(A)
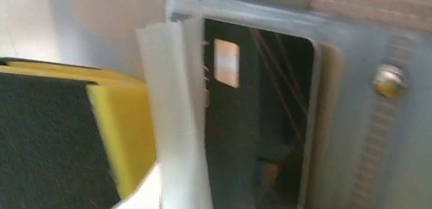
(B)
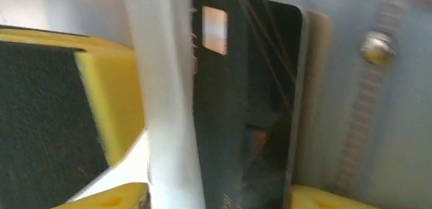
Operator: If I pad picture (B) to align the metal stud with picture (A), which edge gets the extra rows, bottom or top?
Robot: top
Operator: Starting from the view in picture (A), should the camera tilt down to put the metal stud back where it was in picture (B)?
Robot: yes
